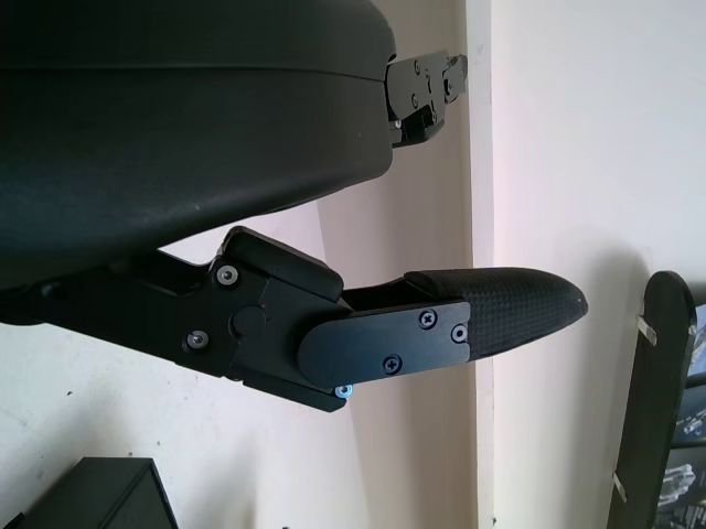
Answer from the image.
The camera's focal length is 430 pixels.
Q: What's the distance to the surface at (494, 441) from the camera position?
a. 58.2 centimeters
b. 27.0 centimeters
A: a
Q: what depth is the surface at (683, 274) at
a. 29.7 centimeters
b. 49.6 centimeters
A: b
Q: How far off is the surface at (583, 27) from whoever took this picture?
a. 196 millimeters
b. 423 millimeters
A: b
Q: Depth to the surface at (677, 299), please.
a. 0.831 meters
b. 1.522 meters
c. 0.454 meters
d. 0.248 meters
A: c
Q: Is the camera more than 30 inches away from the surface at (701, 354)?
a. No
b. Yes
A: a
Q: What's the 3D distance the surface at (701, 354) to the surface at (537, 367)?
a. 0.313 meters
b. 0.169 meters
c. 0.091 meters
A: b
